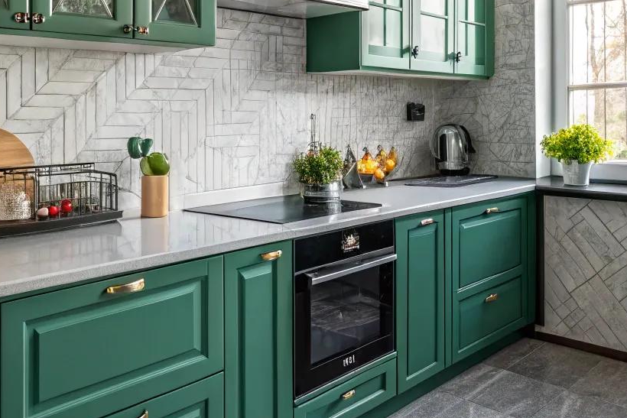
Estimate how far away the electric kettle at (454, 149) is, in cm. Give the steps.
Edges: (453, 123), (453, 175)
Actual span ≈ 31.0 cm
Apparent span = 175 − 123 = 52 px
Focal length ≈ 680 px
Distance from the camera = focal length × actual span / apparent span = 680 × 31.0 / 52 = 405.4 cm
